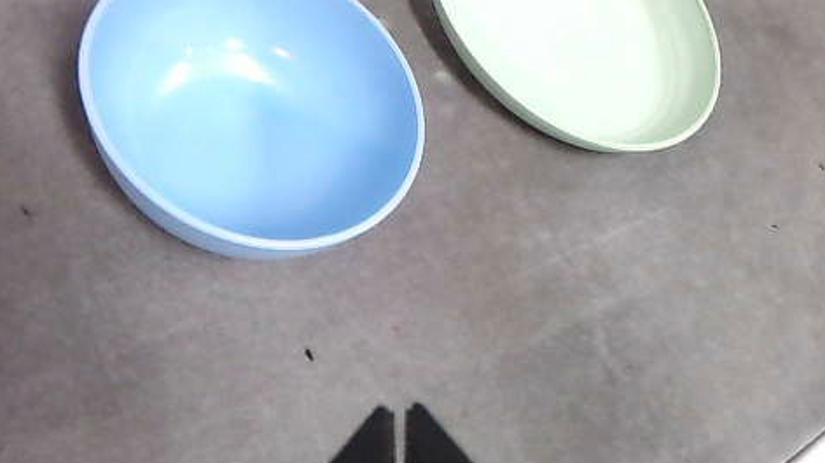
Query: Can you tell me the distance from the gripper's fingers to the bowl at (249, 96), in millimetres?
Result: 264 millimetres
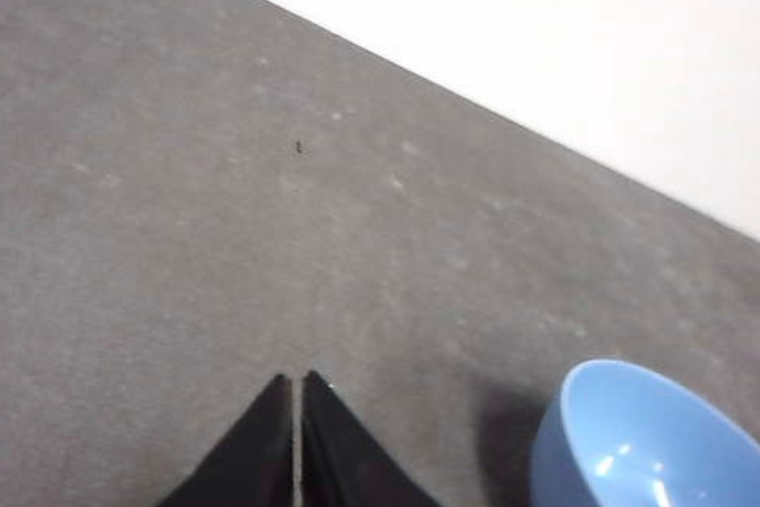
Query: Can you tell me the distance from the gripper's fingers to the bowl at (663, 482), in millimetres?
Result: 277 millimetres
